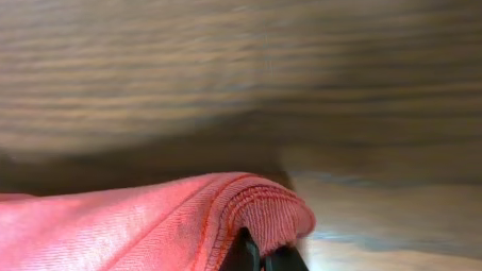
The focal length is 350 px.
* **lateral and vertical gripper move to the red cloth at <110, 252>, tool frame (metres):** left by 0.066, down by 0.043
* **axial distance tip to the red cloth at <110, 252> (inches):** 1.6
